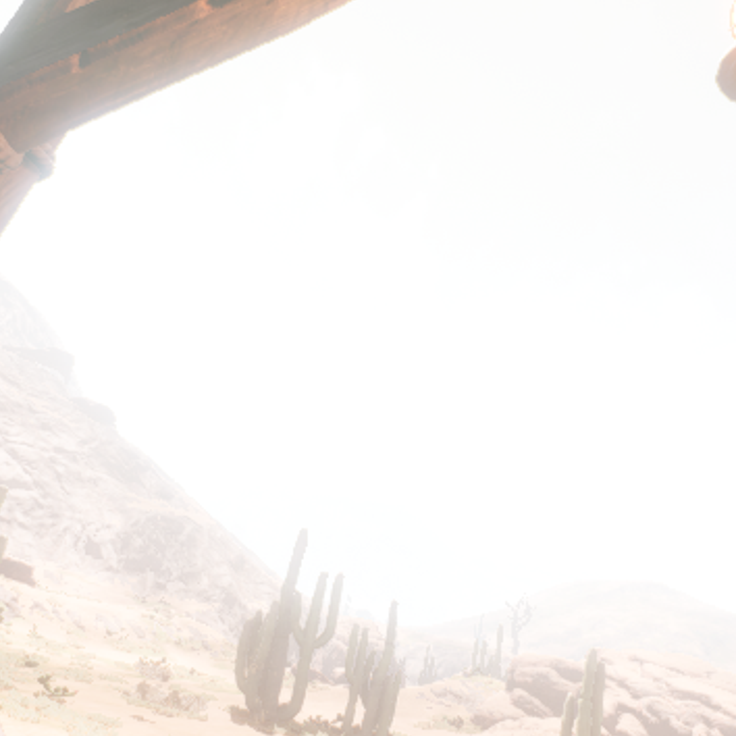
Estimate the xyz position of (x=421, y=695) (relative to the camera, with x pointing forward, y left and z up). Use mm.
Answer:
(30182, -2470, -14860)

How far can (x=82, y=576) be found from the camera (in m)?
43.6

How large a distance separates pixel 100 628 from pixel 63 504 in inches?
832

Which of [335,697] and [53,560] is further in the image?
[53,560]

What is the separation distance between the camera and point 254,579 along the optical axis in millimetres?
56939

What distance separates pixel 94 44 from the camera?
5.66 ft

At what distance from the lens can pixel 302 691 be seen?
786 inches

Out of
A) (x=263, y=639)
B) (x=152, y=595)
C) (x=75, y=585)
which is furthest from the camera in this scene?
(x=152, y=595)

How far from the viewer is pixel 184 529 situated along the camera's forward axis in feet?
174

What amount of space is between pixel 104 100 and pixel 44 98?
15 centimetres

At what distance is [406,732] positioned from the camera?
23.5 metres

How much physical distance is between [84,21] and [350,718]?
19722 millimetres

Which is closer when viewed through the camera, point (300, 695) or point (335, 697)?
point (300, 695)

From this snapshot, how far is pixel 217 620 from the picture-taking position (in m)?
46.3

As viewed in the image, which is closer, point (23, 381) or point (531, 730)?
point (531, 730)

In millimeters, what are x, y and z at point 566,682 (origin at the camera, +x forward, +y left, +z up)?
(27264, -8266, -13037)

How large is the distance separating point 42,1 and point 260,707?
819 inches

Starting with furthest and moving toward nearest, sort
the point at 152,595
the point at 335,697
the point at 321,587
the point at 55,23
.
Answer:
the point at 152,595 > the point at 335,697 > the point at 321,587 > the point at 55,23

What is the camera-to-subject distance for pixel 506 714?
26493 mm

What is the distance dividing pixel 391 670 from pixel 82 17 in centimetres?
4975

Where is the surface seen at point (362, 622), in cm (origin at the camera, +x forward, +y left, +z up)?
(5488, 30, -2095)

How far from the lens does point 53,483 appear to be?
163 feet

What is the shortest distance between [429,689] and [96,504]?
30971 mm
